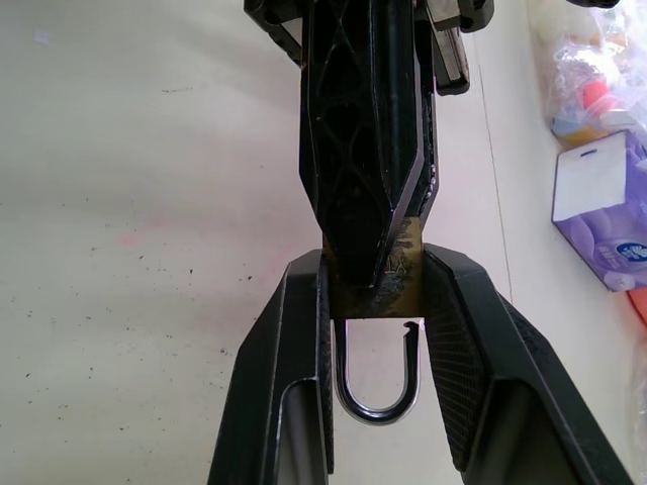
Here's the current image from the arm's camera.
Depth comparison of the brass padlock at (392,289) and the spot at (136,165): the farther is the spot at (136,165).
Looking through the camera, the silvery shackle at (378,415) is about 96 mm away.
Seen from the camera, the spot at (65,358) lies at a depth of 123 mm.
